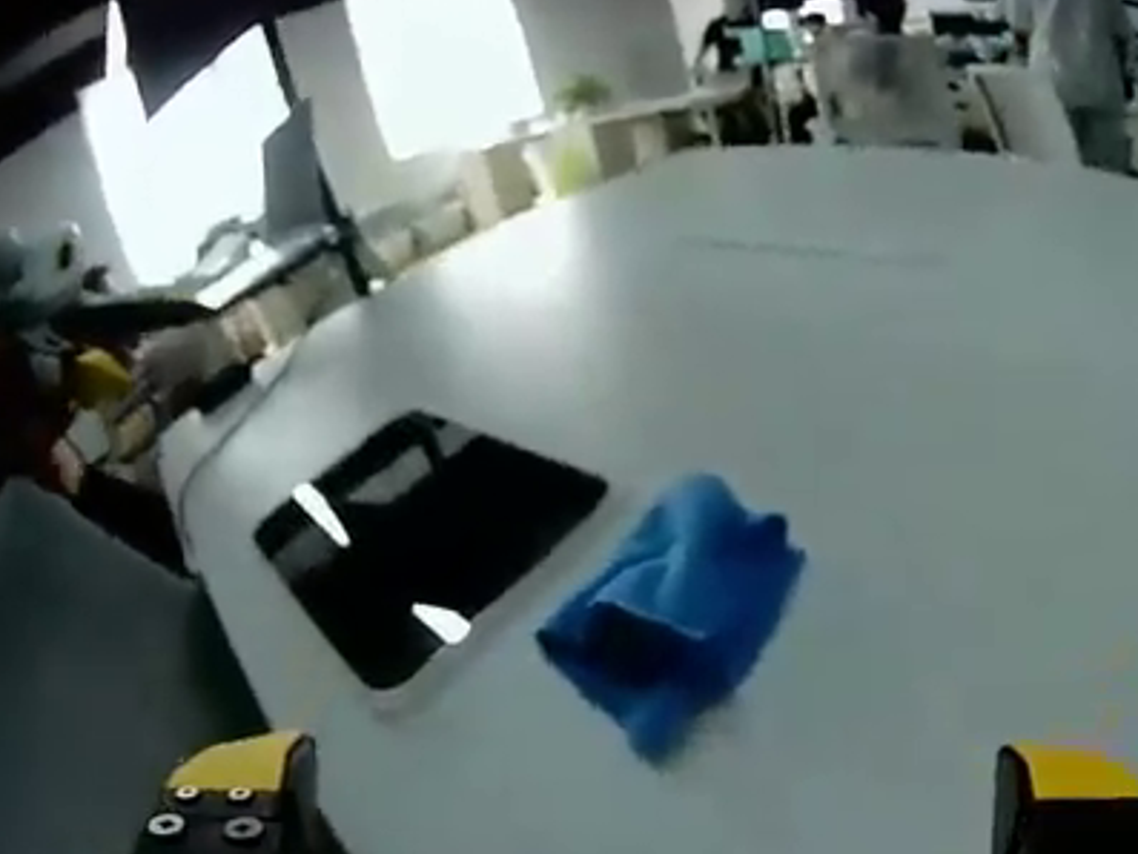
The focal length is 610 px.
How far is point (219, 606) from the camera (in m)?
0.32
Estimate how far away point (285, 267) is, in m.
0.84
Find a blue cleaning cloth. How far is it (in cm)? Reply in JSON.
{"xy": [663, 634], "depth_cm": 19.8}
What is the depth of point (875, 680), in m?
0.20
